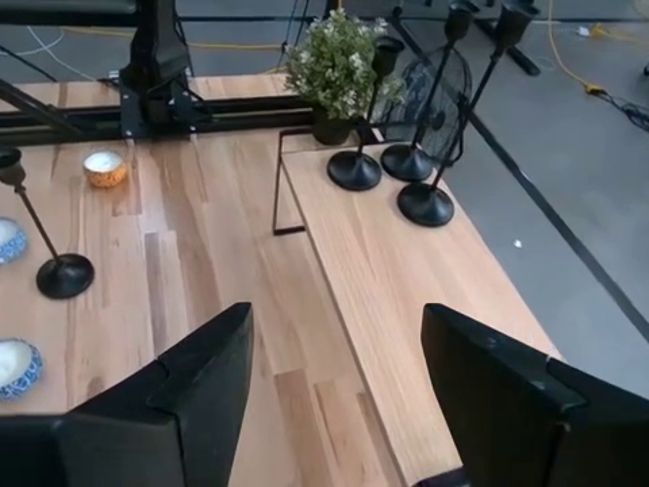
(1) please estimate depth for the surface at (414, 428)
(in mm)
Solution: 365 mm.
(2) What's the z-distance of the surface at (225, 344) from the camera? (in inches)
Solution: 3.1 in.
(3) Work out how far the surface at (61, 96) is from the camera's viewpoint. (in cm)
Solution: 78.5 cm.
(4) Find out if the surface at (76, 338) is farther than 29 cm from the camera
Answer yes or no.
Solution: Yes.
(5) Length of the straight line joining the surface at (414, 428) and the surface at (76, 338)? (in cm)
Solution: 40.0 cm.
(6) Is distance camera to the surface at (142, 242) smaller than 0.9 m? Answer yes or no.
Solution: Yes.
